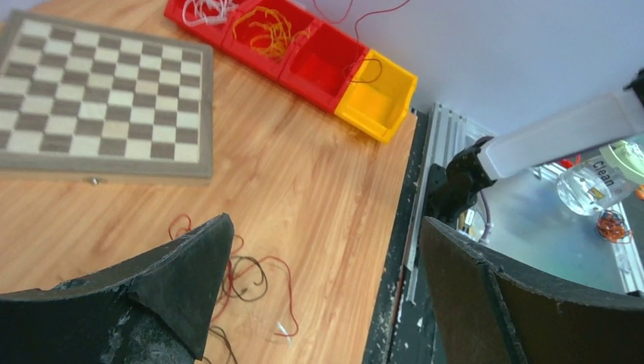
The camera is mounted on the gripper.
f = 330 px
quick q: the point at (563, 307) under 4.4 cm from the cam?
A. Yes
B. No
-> B. No
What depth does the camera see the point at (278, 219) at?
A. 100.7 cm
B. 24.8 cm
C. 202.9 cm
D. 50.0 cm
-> D. 50.0 cm
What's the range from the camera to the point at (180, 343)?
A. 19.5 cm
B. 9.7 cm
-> B. 9.7 cm
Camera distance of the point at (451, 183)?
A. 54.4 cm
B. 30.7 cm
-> A. 54.4 cm
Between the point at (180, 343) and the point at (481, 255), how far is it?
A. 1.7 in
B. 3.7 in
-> B. 3.7 in
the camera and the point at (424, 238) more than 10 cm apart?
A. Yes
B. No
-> A. Yes
